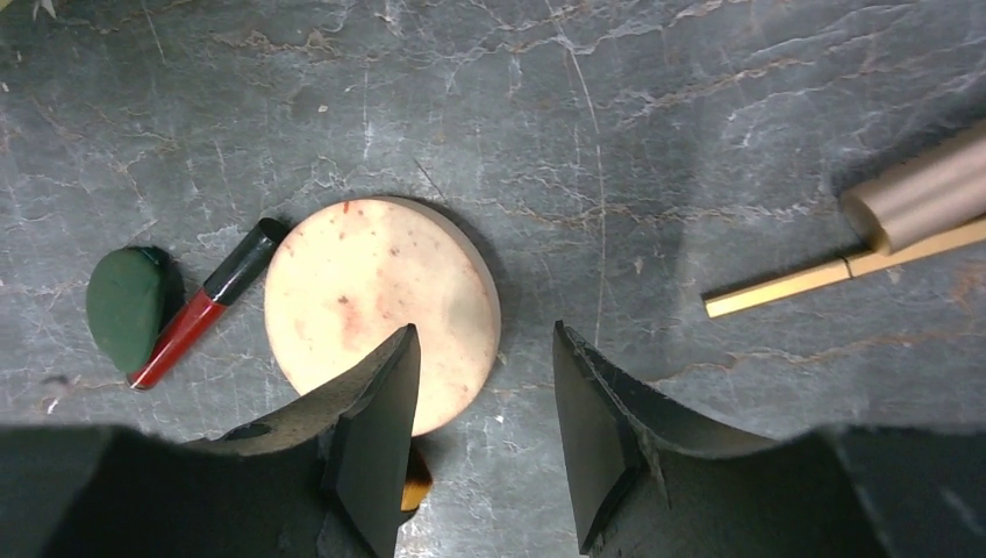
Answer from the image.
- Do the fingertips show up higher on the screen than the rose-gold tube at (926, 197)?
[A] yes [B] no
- [B] no
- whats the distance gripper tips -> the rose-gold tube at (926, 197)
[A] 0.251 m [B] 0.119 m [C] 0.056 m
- [B] 0.119 m
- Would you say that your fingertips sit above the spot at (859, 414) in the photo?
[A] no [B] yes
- [B] yes
